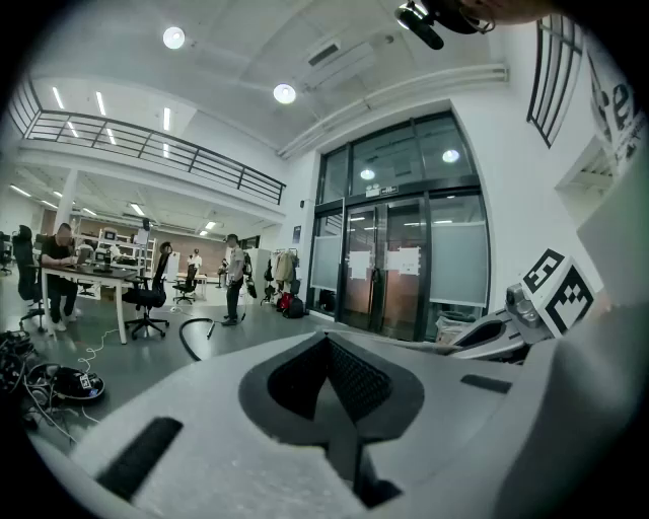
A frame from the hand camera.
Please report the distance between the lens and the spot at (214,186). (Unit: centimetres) approximately 291.3 cm
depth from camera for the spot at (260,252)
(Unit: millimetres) approximately 4416 mm
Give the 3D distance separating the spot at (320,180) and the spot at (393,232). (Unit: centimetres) approximately 269.0 cm
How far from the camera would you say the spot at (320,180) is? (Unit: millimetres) approximately 4120 mm
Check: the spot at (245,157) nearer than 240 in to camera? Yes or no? yes
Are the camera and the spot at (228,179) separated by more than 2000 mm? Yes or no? yes
